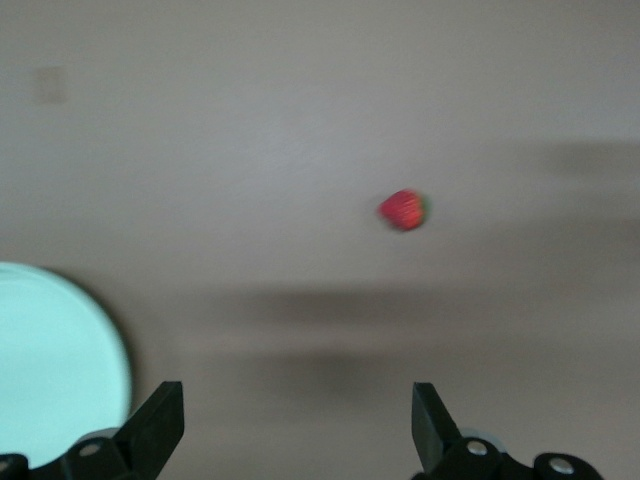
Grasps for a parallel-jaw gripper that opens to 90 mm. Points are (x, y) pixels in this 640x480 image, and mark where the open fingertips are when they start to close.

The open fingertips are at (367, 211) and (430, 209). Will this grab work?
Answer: Yes

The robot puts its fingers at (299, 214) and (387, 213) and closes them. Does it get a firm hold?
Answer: No

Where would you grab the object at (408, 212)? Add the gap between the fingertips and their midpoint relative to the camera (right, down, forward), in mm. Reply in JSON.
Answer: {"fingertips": [[395, 180], [402, 241]], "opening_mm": 51, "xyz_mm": [63, -28, 322]}

